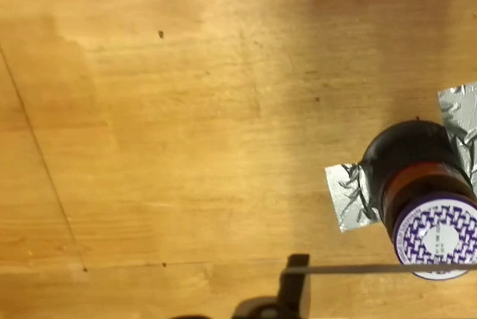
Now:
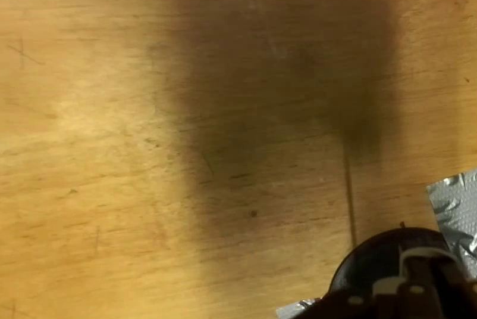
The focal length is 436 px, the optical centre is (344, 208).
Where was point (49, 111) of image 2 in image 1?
[197, 18]
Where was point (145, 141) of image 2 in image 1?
[253, 42]
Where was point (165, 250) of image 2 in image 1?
[258, 118]
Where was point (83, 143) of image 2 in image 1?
[215, 40]
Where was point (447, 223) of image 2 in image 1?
[450, 120]
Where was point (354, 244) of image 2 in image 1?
[382, 128]
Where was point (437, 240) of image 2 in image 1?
[440, 131]
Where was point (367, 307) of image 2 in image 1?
on the gripper
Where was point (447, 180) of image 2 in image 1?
[453, 89]
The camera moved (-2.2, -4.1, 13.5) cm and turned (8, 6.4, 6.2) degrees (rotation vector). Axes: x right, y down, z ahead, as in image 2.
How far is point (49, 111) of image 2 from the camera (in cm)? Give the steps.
Match in image 1: (197, 18)
Lens distortion: small
Without the rotation = (197, 18) rotated by (-8, -6.4, -6.2) degrees = (132, 99)
Parallax in x = 132 - 49 = 83 px
Pixels from centre = 132 - 344 = -212 px
Depth = (focal length * move right - pixels from centre * move ahead) / parallax = (436 * (-2.2) - (-212) * 13.5) / 83 = (-959.2 - (-2862)) / 83 = 1902.8 / 83 = 22.9 cm
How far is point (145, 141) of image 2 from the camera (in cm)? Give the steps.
Match in image 1: (253, 42)
Lens distortion: small
Without the rotation = (253, 42) rotated by (-8, -6.4, -6.2) degrees = (191, 118)
Parallax in x = 191 - 145 = 46 px
Pixels from centre = 191 - 344 = -153 px
Depth = (focal length * move right - pixels from centre * move ahead) / parallax = (436 * (-2.2) - (-153) * 13.5) / 46 = (-959.2 - (-2065.5)) / 46 = 1106.3 / 46 = 24.1 cm
